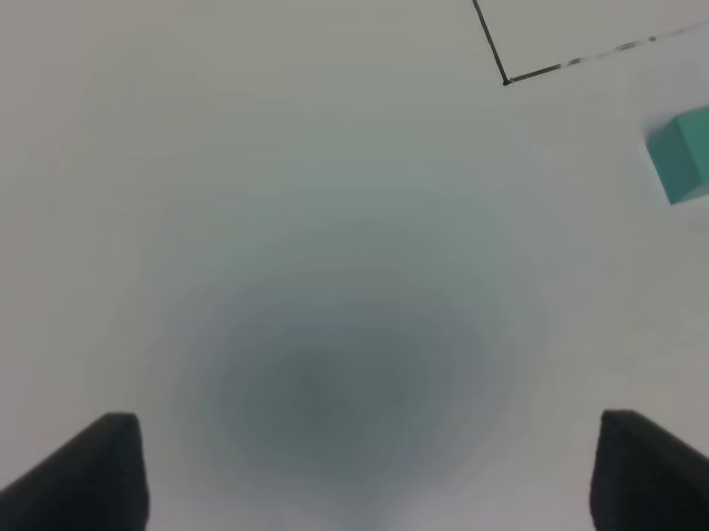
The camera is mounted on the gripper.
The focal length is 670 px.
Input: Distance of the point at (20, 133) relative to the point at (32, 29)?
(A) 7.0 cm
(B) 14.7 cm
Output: (A)
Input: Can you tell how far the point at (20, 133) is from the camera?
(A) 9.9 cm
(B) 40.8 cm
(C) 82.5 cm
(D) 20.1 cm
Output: (B)
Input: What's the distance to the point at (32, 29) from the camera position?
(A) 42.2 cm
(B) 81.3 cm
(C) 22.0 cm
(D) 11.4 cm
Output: (A)
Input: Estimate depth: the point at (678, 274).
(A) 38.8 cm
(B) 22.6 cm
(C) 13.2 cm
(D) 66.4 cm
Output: (A)
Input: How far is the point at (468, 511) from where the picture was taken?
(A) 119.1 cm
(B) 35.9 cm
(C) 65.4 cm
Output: (B)
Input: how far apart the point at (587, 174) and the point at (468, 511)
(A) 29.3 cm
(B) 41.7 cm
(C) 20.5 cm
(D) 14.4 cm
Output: (C)
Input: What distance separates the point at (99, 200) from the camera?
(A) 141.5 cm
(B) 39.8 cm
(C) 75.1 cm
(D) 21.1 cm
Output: (B)
